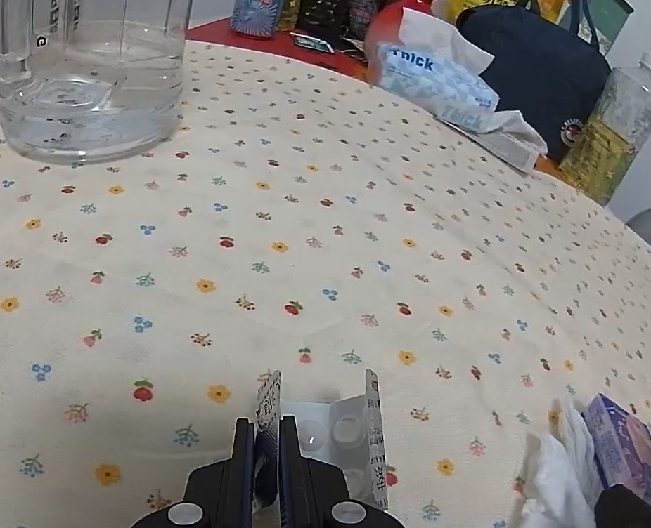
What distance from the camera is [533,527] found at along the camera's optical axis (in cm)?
13.2

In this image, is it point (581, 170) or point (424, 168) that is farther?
point (581, 170)

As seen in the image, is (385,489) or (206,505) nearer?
(206,505)

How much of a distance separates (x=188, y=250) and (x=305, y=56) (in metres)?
0.438

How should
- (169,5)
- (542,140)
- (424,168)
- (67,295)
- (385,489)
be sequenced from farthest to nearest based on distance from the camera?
1. (542,140)
2. (424,168)
3. (169,5)
4. (67,295)
5. (385,489)

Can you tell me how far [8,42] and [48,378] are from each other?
0.184 m

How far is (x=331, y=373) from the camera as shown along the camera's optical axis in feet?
0.531

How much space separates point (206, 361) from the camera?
0.147 m

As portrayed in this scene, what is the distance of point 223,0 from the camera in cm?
79.2

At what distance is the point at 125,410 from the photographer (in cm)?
12.2

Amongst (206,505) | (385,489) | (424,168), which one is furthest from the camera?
(424,168)

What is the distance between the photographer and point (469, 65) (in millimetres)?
452

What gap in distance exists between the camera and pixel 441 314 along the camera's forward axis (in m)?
0.211

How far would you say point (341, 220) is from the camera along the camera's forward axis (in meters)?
0.241

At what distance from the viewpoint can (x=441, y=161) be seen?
367 millimetres

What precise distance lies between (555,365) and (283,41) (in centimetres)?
54.6

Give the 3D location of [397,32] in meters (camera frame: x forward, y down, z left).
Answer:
(0.435, -0.261, -0.088)

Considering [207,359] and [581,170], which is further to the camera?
[581,170]

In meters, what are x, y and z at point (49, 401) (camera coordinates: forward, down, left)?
(0.113, 0.043, 0.088)

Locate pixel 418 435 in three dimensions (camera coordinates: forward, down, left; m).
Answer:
(0.153, 0.064, -0.037)

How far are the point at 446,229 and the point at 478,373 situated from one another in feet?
0.354

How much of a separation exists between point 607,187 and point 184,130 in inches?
20.74

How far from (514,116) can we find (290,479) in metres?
0.560
